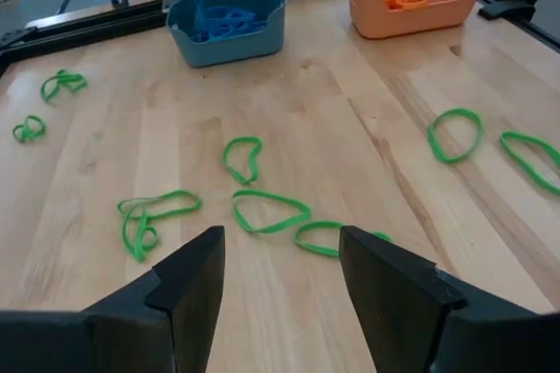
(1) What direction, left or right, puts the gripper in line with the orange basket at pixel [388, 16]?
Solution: Right
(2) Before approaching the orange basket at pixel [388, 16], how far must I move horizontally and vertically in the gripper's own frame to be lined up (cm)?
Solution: Right by 15.2 centimetres and up by 11.1 centimetres
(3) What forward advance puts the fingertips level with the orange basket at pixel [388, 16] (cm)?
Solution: About 35.5 centimetres
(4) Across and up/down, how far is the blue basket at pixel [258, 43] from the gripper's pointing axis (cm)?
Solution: Left by 0.5 centimetres and up by 8.1 centimetres
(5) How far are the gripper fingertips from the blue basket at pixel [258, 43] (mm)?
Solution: About 382 millimetres
